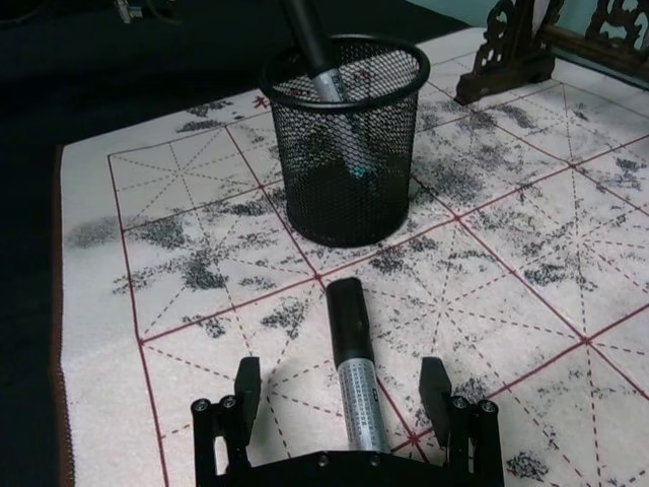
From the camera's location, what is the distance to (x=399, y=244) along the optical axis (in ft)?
0.813

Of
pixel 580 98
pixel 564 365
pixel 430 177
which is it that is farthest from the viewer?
pixel 580 98

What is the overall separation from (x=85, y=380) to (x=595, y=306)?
26.3 cm

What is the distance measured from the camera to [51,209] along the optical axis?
0.295 m

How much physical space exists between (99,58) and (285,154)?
1.397ft

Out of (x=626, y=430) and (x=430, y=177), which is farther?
(x=430, y=177)

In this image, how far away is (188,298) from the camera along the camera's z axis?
8.97 inches

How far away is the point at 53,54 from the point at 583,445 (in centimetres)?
67.6

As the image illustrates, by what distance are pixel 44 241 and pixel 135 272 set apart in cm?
8.1

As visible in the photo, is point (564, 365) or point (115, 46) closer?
point (564, 365)

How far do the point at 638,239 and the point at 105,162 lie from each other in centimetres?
38.9

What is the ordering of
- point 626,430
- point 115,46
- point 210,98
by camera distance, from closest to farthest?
1. point 626,430
2. point 210,98
3. point 115,46

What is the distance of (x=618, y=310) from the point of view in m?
0.204

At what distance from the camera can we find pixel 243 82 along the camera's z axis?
42.1cm

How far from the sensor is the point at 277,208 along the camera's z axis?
0.914 ft

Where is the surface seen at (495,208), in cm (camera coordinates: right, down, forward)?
(11.4, -2.3, 26.2)

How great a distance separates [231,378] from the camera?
194 millimetres

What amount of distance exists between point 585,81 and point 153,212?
15.56 inches

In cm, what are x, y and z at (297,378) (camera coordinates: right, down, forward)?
(-1.2, 6.5, 19.2)

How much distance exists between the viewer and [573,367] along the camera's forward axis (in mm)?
187

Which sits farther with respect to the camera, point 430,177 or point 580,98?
point 580,98

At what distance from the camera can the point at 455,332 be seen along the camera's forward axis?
0.668 ft

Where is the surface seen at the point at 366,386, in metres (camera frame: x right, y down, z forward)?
(0.019, 0.062, 0.172)
